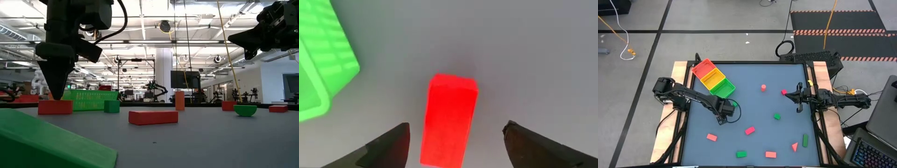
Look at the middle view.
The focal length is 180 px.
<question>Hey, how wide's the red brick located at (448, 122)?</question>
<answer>3.1 centimetres wide.</answer>
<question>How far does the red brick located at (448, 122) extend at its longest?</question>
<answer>Roughly 7.0 centimetres.</answer>
